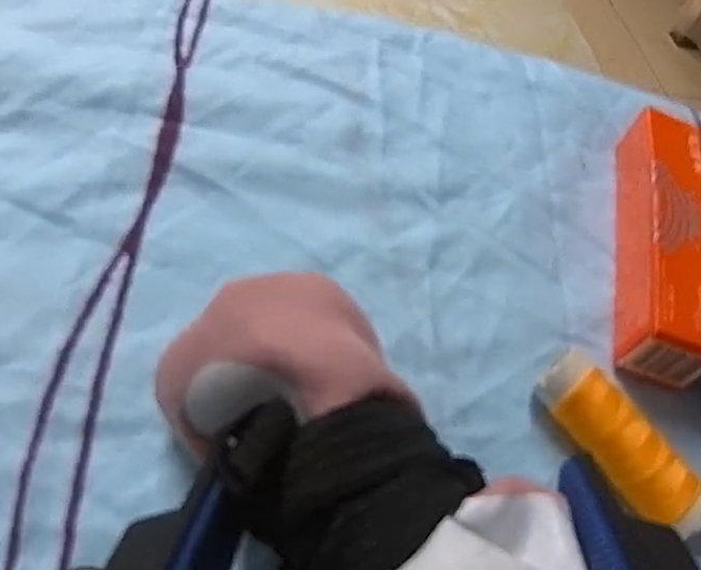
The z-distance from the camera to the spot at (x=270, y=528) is 10.1 centimeters.
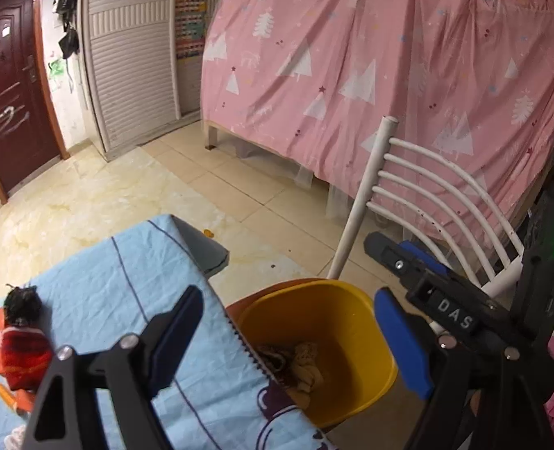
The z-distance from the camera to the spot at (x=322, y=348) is 47.6 centimeters.
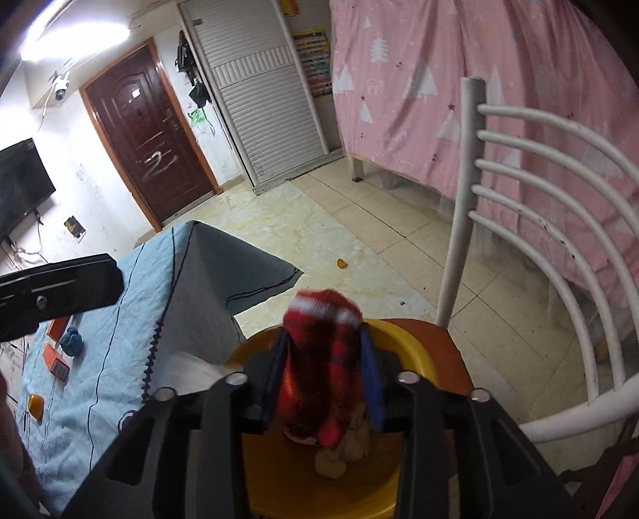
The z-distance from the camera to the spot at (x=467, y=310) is 87.4 centimeters.
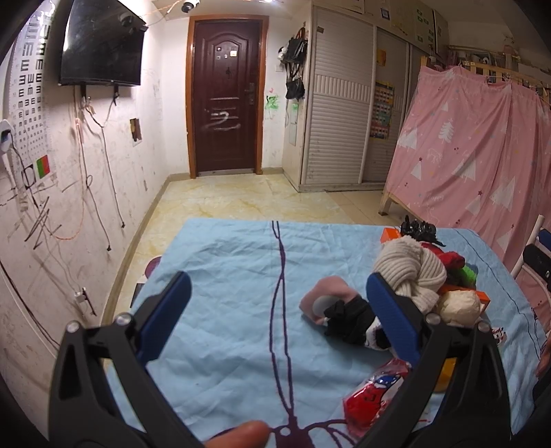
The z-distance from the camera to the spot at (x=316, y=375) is 12.9 centimeters.
